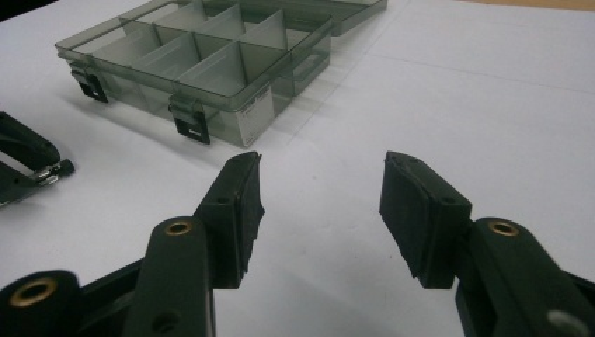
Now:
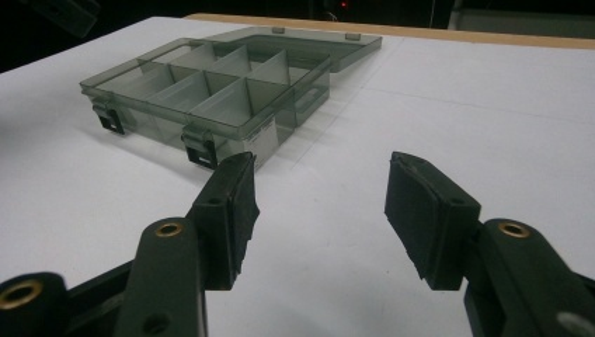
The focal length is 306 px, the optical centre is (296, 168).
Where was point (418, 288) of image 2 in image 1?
hidden
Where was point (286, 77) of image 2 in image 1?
[284, 41]
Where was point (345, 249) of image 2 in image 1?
[346, 231]
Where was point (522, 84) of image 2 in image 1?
[539, 52]
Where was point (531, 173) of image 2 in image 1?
[544, 151]
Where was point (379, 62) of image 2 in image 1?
[384, 25]
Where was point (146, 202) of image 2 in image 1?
[133, 178]
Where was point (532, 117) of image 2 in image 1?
[548, 88]
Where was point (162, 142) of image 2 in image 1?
[149, 112]
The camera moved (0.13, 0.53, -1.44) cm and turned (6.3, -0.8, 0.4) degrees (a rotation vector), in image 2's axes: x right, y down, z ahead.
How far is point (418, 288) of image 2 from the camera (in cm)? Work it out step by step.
Match in image 1: hidden, so can't triangulate
Depth by eye ≈ 14.7 cm
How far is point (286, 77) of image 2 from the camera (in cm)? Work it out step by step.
Match in image 1: (284, 41)
Lens distortion: small
With the camera's turn undone = (284, 41) rotated by (-6.3, 0.8, -0.4) degrees = (288, 79)
Disparity in x = 288 − 286 = 2 px, too small to triangulate
Depth by eye ≈ 30.2 cm
